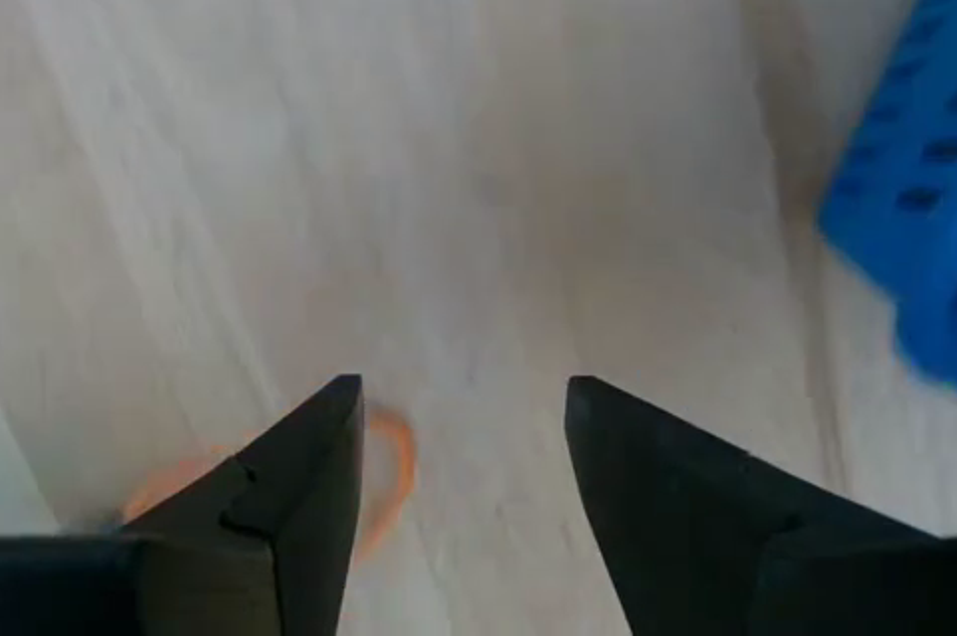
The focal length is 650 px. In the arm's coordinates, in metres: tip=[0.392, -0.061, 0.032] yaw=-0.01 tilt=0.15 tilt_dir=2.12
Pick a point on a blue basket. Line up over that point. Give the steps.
Blue basket: pixel (934, 171)
Going straight down, the gripper lands at: (465, 337)
Offset right in the image ~ 0.067 m
Offset up in the image ~ 0.039 m
Image right, in the arm's axes = (cos(yaw), sin(yaw)) = (cos(-0.01), sin(-0.01)) = (1.000, -0.010)
Image up, in the arm's axes = (-sin(yaw), cos(yaw)) = (0.010, 1.000)
Move = offset right * image right + offset up * image up = 0.067 * (1.000, -0.010) + 0.039 * (0.010, 1.000) = (0.067, 0.038) m
New position = tip + move = (0.392, -0.061) + (0.067, 0.038) = (0.459, -0.023) m
Distance to move = sqrt(0.067**2 + 0.038**2) = 0.077 m
Lined up already (within 0.02 m)? 0.077 >= 0.02, so no
